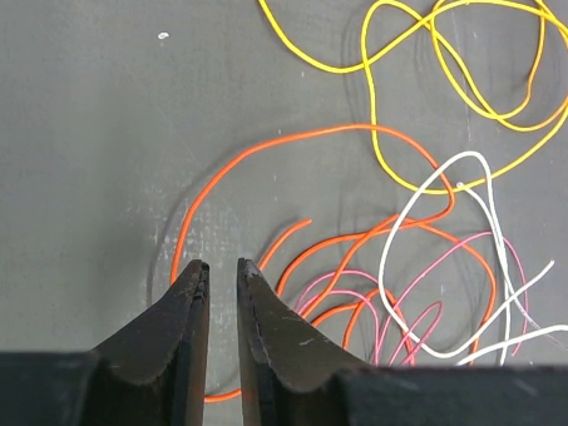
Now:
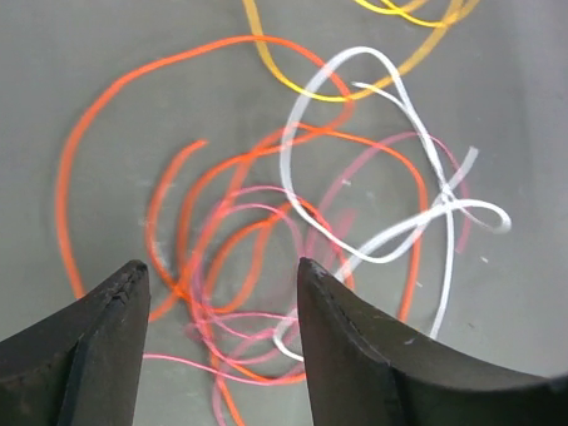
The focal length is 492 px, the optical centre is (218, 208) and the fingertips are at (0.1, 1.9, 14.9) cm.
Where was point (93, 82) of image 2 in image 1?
[218, 147]
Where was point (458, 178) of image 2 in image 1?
[522, 284]
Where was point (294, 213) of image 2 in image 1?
[376, 300]
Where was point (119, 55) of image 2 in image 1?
[245, 124]
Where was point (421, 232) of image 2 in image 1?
[481, 332]
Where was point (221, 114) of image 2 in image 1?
[326, 195]
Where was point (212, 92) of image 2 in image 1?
[321, 171]
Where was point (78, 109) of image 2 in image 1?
[200, 173]
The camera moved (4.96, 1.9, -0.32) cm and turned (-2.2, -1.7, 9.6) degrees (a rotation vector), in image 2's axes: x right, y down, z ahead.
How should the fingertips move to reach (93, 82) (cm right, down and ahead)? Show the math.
In image 1: (218, 147)
Lens distortion: small
Corrected for the turn = (218, 147) rotated by (2.2, 1.7, -9.6) degrees = (221, 127)
Shift in x = 221 - 93 = 128 px
Pixels from centre = 221 - 218 = 3 px
Depth = (focal length * move right - pixels from centre * move ahead) / shift = (492 * 4.96 - 3 * (-0.32)) / 128 = (2440.32 - (-0.96)) / 128 = 2441.28 / 128 = 19.1 cm
Right of the camera = (x - centre x) * depth / focal length = (93 - 218) * 19.1 / 492 = -4.9 cm
Down from the camera = (y - centre y) * depth / focal length = (82 - 208) * 19.1 / 492 = -4.9 cm
Offset = (right, down, depth) - fingertips = (-4.9, -4.9, 19.1) - (0.1, 1.9, 14.9) = (-5.0, -6.8, 4.2) cm
Would the fingertips close on that exact spot? no
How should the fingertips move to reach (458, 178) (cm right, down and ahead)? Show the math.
In image 1: (522, 284)
Lens distortion: small
Corrected for the turn = (522, 284) rotated by (2.2, 1.7, -9.6) degrees = (549, 212)
Shift in x = 549 - 458 = 91 px
Pixels from centre = 549 - 218 = 331 px
Depth = (focal length * move right - pixels from centre * move ahead) / shift = (492 * 4.96 - 331 * (-0.32)) / 91 = (2440.32 - (-105.92)) / 91 = 2546.24 / 91 = 28.0 cm
Right of the camera = (x - centre x) * depth / focal length = (458 - 218) * 28.0 / 492 = 13.7 cm
Down from the camera = (y - centre y) * depth / focal length = (178 - 208) * 28.0 / 492 = -1.7 cm
Offset = (right, down, depth) - fingertips = (13.7, -1.7, 28.0) - (0.1, 1.9, 14.9) = (13.6, -3.6, 13.1) cm
Would the fingertips close on that exact spot? no
